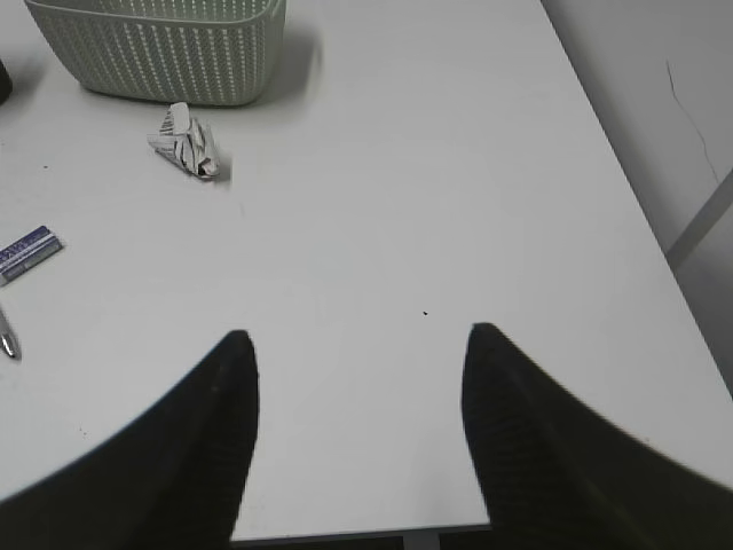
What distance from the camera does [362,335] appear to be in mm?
368

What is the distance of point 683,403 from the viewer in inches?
13.76

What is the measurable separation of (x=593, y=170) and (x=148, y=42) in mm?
374

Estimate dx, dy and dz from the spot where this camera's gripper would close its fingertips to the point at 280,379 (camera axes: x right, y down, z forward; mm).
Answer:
(-54, 52, 226)

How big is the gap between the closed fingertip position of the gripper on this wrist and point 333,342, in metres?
0.246

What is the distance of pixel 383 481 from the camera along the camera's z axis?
313mm

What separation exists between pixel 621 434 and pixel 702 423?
320mm

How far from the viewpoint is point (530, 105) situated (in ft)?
1.715

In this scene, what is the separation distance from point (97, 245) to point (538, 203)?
1.092 feet

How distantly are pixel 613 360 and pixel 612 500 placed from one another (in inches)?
13.05

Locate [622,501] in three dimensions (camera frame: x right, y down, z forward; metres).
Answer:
(0.028, 0.027, 0.063)

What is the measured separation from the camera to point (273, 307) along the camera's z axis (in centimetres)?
37.8

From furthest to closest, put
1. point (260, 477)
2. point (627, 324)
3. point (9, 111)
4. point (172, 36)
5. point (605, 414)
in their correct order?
point (9, 111) → point (172, 36) → point (627, 324) → point (605, 414) → point (260, 477)

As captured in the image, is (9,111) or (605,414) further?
(9,111)

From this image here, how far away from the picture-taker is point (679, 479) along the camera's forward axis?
0.068 m

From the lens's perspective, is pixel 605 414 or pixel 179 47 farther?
pixel 179 47

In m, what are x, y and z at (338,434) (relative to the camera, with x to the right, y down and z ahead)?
(-0.018, 0.105, 0.328)

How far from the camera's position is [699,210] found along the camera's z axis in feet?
1.450

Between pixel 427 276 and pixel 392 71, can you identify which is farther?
pixel 392 71

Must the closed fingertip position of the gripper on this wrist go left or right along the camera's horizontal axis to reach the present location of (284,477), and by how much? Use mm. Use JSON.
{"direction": "left", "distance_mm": 46}

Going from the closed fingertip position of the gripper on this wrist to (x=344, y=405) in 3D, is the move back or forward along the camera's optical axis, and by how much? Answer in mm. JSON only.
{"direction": "forward", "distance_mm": 218}

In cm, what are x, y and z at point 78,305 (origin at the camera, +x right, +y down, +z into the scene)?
(-19.3, 3.4, 37.5)

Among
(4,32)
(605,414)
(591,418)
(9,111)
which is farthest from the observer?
(4,32)

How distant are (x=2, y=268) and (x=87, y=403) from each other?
0.398ft

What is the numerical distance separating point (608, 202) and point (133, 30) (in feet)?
1.294

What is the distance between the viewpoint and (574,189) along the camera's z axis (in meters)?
0.458

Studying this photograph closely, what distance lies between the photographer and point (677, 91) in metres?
0.477
